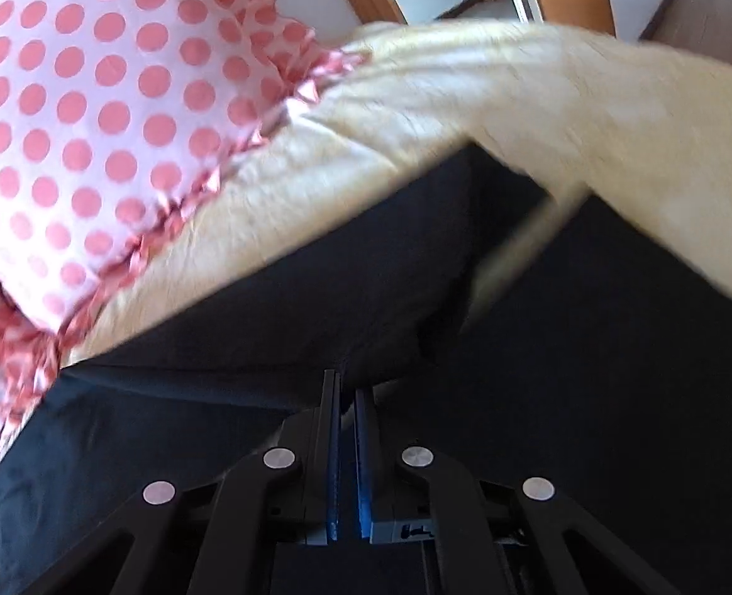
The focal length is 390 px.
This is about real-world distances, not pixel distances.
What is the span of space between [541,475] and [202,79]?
340mm

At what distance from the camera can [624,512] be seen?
8.3 centimetres

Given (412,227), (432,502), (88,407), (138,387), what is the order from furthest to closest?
(88,407) → (138,387) → (412,227) → (432,502)

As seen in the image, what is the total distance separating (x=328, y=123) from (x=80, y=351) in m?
0.300

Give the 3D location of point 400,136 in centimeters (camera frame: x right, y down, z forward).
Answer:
(2.2, -9.8, 22.3)

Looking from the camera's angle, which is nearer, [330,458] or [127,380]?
[330,458]

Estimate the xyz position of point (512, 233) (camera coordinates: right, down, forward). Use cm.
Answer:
(6.1, -2.6, 15.2)

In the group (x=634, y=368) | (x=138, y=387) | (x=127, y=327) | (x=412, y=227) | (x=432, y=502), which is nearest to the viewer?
(x=432, y=502)

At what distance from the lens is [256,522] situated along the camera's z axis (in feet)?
0.189

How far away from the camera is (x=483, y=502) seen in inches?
2.54

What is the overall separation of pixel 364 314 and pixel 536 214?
0.085 meters

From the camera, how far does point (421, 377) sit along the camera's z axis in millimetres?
134

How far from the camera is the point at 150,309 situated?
258mm

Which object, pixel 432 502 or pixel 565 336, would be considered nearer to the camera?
pixel 432 502

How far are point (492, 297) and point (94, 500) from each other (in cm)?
25.9

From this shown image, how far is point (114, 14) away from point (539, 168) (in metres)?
0.334

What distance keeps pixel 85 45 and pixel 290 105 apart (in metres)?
0.195

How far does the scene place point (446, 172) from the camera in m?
0.186

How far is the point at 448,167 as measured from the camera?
0.612 feet

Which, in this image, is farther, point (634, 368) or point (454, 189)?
point (454, 189)

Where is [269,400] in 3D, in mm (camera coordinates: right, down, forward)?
(-42, 45, 163)

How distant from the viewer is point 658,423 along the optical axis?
0.091 meters

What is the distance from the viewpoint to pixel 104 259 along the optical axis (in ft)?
0.971
